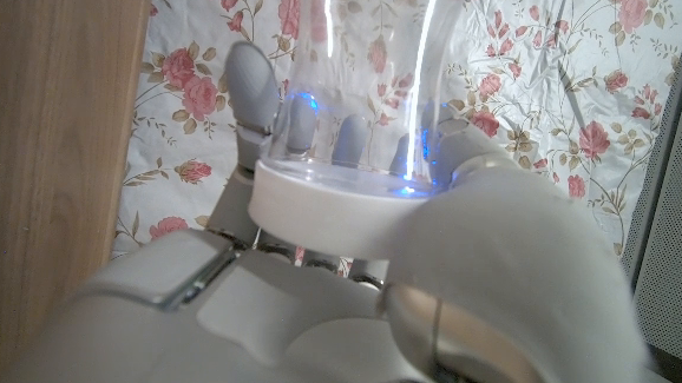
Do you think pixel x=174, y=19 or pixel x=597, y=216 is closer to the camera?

pixel x=174, y=19

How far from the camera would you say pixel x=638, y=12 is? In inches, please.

18

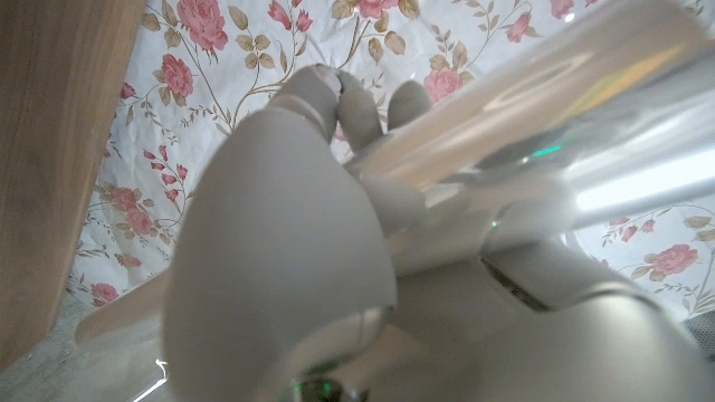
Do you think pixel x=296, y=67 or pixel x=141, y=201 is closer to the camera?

pixel x=296, y=67

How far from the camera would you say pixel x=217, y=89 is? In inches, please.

14

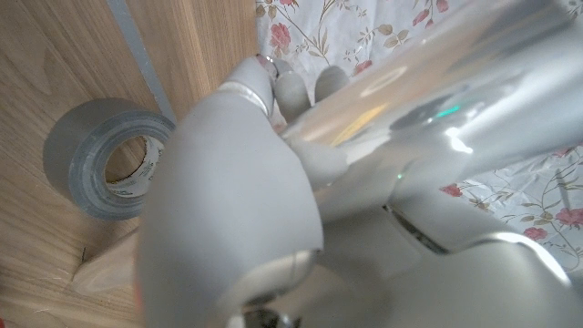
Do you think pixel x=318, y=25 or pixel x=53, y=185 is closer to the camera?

pixel x=53, y=185

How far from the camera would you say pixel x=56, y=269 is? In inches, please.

10

